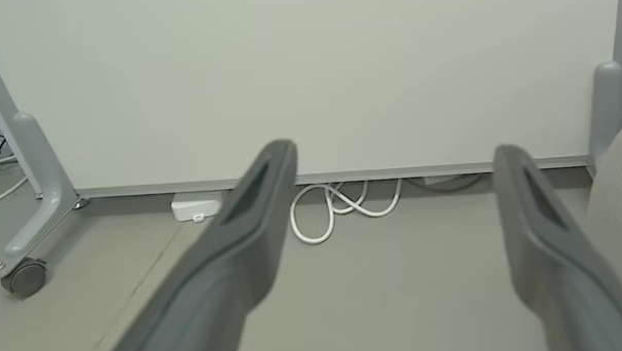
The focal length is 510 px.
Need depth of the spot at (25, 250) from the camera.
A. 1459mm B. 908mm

B. 908mm

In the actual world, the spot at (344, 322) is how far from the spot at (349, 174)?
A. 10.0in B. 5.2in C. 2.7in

A. 10.0in

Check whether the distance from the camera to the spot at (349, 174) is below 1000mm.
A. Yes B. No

A. Yes

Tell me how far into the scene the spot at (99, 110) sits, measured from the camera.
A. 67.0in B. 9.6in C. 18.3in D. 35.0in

D. 35.0in

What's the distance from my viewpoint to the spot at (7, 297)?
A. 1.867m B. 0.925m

B. 0.925m

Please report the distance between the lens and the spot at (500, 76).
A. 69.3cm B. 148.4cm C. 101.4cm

A. 69.3cm

